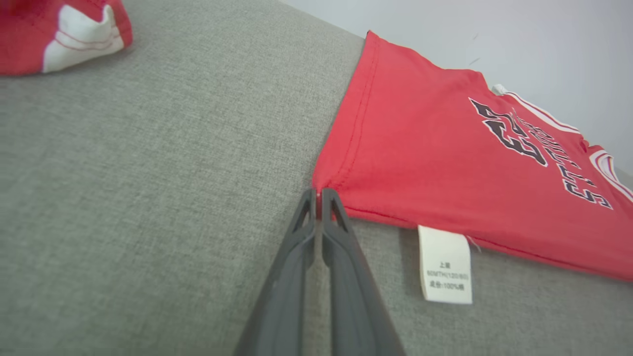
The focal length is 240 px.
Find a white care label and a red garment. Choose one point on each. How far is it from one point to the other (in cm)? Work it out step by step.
White care label: at (445, 250), depth ≈ 10.7 cm
Red garment: at (447, 157), depth ≈ 15.7 cm
Difference in the image plane ≈ 5.3 cm
Depth difference = 15.7 - 10.7 = 5.0 cm
Total distance = √(difference in the image plane² + depth difference²) = √(5.3² + 5.0²) = 7.3 cm
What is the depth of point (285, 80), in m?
0.163
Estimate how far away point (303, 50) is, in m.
0.199
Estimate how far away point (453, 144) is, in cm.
16.9
